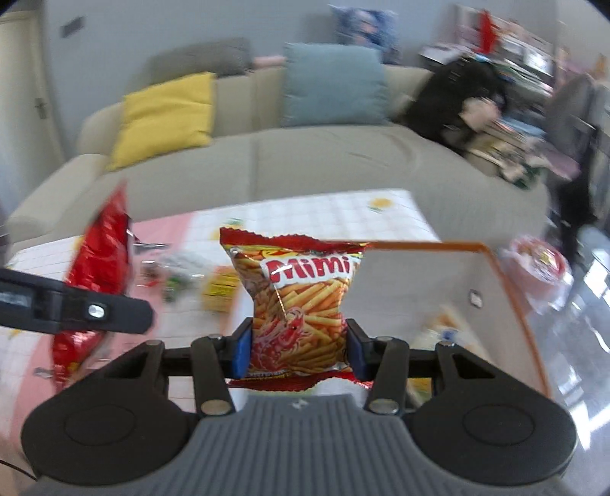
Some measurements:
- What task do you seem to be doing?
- Packing snacks into a box
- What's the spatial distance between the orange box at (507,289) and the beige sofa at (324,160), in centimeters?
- 63.5 cm
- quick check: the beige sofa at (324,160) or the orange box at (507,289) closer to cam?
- The orange box
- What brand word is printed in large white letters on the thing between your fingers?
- Mimi
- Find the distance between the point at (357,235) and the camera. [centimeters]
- 52.6 cm
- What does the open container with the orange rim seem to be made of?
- Cardboard
